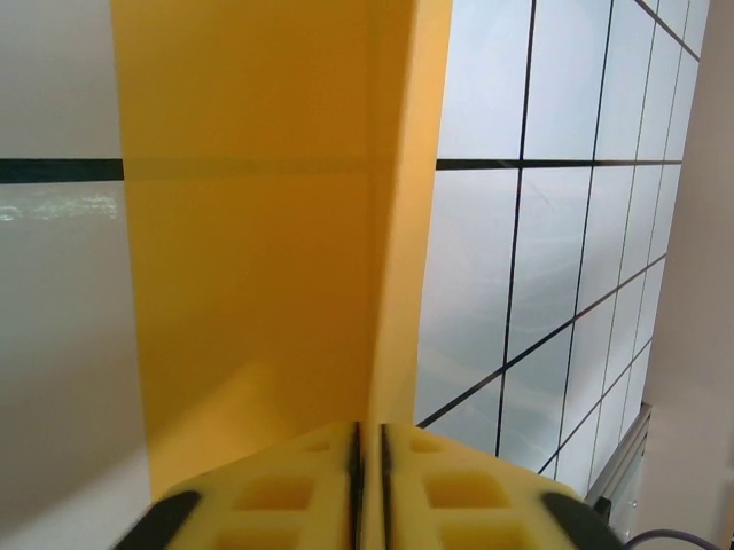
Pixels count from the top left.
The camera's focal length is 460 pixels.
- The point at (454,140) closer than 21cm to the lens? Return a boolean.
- True
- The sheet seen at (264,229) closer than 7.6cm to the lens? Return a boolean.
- False
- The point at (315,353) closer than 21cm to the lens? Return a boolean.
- True
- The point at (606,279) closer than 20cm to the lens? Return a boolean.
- False
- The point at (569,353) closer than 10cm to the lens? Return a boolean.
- False
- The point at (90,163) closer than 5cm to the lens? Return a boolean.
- False
